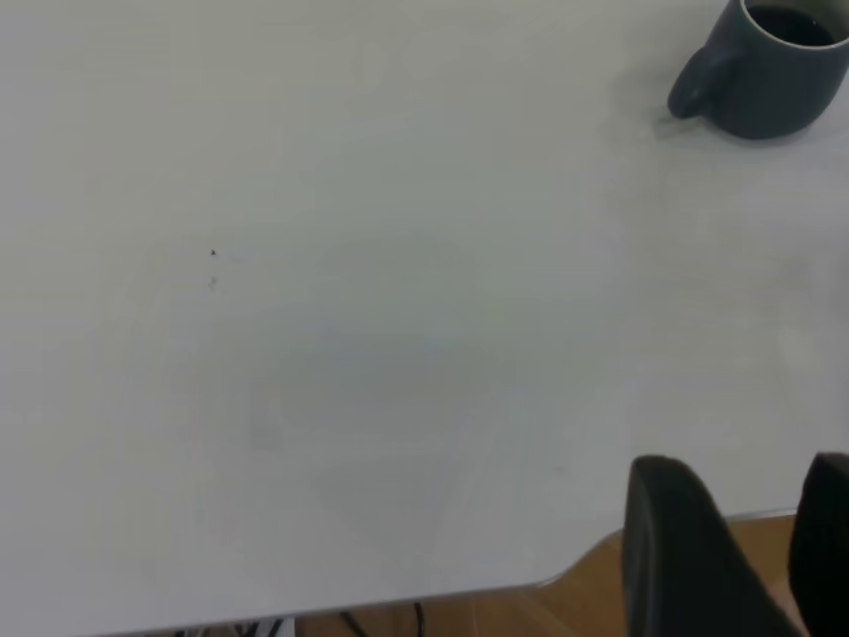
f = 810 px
- the handle at (703, 76) measured width: 1 inch
- object length the handle at (703, 76): 2 inches
